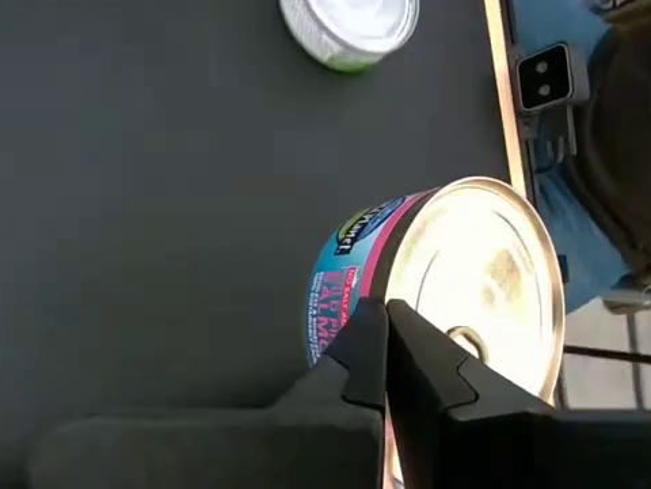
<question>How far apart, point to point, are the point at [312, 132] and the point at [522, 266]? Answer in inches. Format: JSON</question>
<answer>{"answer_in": 7.1}</answer>
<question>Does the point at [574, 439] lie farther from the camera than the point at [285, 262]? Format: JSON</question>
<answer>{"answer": false}</answer>
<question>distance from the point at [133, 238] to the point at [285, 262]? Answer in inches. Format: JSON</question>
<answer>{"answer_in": 3.3}</answer>
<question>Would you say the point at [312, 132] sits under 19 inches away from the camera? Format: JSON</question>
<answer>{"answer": true}</answer>
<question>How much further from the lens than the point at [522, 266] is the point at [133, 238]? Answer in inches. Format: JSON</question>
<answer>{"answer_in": 3.7}</answer>
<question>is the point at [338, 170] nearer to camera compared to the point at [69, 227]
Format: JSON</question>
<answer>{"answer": false}</answer>
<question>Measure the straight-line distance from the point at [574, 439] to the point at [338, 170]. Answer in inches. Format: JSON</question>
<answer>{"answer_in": 10.4}</answer>
